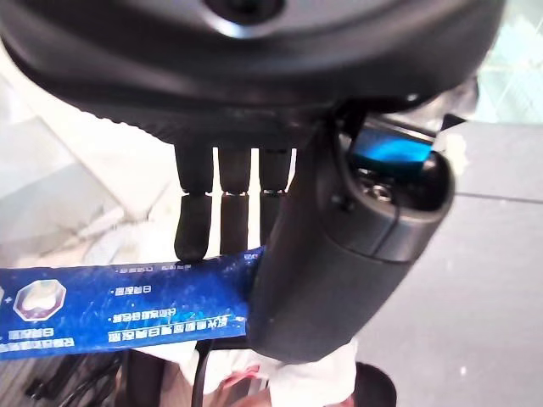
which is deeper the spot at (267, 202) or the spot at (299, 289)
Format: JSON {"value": "spot at (267, 202)"}
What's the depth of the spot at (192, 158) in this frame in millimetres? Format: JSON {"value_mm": 121}
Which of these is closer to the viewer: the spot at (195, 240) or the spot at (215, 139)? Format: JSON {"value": "spot at (215, 139)"}
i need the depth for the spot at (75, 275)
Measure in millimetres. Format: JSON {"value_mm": 107}
